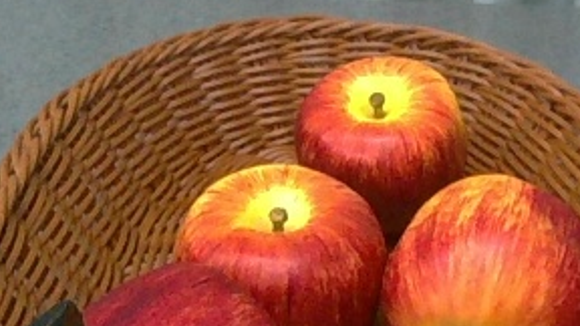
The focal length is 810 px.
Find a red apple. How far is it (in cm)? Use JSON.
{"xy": [284, 228], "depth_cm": 25.2}
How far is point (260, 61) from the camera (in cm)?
40.3
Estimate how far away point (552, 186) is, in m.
0.33
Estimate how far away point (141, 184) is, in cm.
35.5
